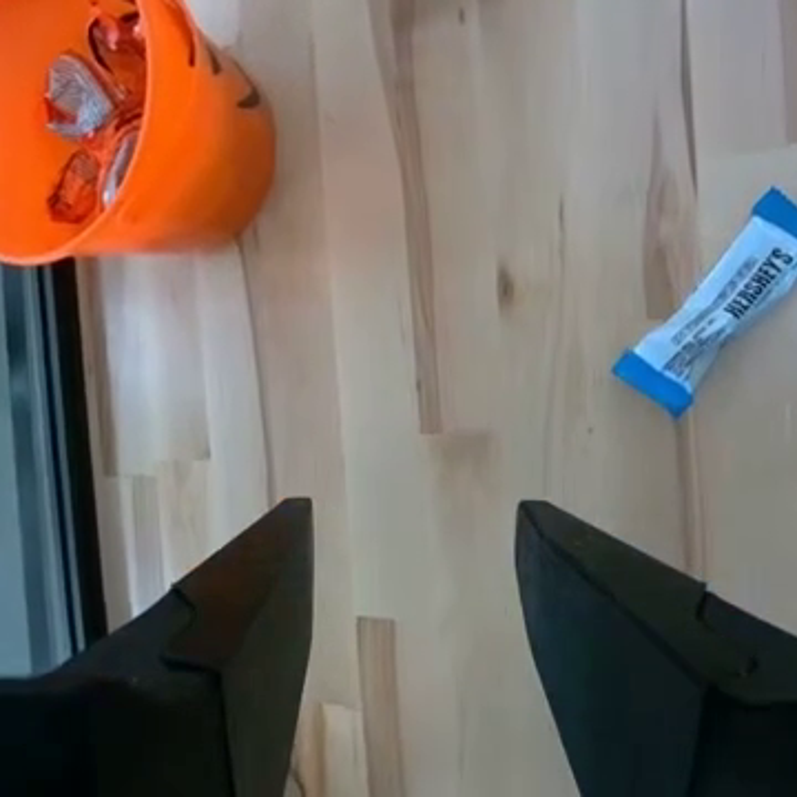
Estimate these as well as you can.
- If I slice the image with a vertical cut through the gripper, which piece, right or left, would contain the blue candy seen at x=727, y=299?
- Right.
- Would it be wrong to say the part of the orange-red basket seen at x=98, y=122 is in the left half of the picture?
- No.
